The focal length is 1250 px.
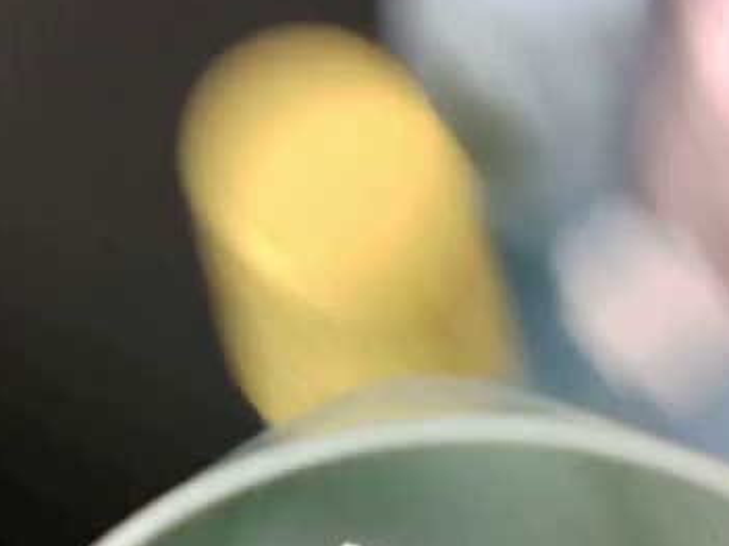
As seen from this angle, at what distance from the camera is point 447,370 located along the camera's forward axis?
33.2cm

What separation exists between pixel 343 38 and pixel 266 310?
8.64 inches

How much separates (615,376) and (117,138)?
0.213 meters

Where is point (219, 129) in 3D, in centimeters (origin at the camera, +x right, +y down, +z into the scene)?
(-5.7, -5.6, 49.6)

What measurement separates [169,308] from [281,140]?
164 mm

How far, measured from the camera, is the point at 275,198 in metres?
0.304

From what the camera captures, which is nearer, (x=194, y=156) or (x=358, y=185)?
(x=358, y=185)

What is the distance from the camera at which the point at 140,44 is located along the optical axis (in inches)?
20.32

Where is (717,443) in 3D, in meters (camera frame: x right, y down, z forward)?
(0.119, 0.058, 0.430)

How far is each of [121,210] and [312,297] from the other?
0.651 ft

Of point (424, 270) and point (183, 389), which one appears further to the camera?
point (183, 389)

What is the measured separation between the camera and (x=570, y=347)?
1.456ft

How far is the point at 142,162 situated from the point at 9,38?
86 millimetres

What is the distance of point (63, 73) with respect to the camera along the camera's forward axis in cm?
51.2

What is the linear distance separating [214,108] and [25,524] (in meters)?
0.179

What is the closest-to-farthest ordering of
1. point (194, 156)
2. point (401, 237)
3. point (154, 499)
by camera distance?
1. point (401, 237)
2. point (154, 499)
3. point (194, 156)

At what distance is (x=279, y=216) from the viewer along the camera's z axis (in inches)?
11.91

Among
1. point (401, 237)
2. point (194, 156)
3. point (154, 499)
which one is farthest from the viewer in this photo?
point (194, 156)

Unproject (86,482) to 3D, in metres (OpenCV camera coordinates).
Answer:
(-0.097, 0.073, 0.431)

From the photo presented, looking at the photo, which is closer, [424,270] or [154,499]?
[424,270]

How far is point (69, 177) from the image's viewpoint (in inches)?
19.21

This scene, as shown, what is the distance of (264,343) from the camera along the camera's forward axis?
338mm

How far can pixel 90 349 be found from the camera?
454 mm
